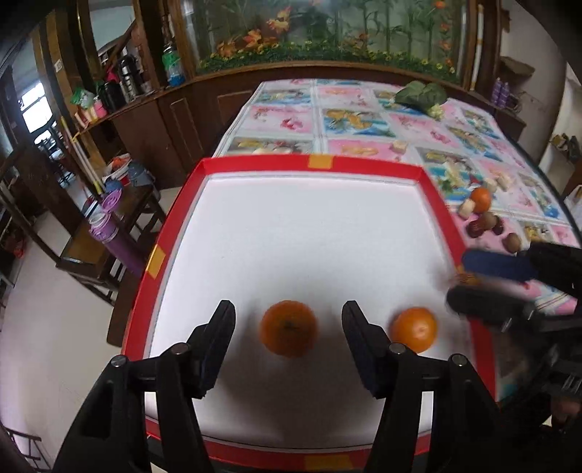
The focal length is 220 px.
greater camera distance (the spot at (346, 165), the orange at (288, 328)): spot at (346, 165)
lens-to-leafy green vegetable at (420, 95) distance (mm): 371
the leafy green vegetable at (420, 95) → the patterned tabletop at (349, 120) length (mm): 233
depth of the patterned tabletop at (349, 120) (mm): 357
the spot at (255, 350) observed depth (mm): 138
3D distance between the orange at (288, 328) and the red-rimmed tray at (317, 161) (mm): 179
